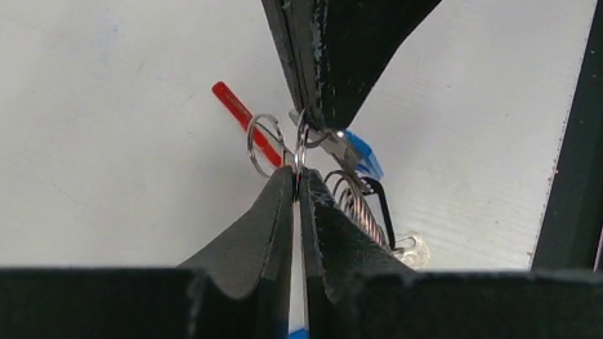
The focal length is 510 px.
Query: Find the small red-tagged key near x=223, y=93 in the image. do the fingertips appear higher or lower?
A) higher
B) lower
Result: B) lower
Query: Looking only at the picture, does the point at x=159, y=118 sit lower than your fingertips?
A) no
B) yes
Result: A) no
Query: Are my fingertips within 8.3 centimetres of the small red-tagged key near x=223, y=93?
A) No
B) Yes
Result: A) No
